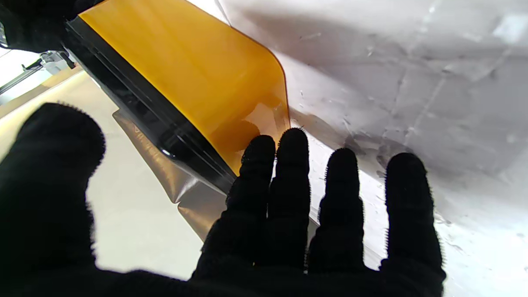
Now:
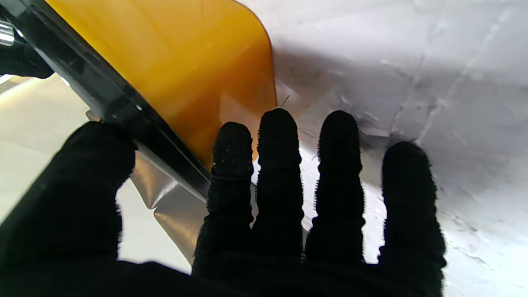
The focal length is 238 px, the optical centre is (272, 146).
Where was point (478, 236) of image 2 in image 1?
[453, 227]
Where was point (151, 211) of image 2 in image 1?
[175, 205]
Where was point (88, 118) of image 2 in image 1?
[115, 120]
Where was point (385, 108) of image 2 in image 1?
[374, 128]
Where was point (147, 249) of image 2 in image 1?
[169, 238]
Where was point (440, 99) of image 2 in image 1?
[411, 127]
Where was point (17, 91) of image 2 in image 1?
[50, 94]
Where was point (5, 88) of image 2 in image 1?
[40, 91]
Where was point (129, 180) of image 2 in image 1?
[154, 177]
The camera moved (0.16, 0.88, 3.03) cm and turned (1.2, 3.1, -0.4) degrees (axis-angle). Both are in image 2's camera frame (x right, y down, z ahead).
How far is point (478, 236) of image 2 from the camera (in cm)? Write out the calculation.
Same point in image 1: (453, 227)
Lens distortion: small
Corrected for the turn = (453, 227) rotated by (-1.2, -3.1, 0.4) degrees = (434, 231)
Shift in x = 434 - 478 = -44 px
Pixels from centre = 434 - 272 = 162 px
Depth = (focal length * move right - pixels from centre * move ahead) / shift = (238 * 0.16 - 162 * 3.03) / (-44) = (38.08 - 490.86) / (-44) = -452.78 / (-44) = 10.3 cm
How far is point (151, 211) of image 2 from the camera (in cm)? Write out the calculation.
Same point in image 1: (175, 205)
Lens distortion: small
Corrected for the turn = (175, 205) rotated by (-1.2, -3.1, 0.4) degrees = (159, 211)
Shift in x = 159 - 151 = 8 px, too small to triangulate
Estimated depth: about 48.0 cm
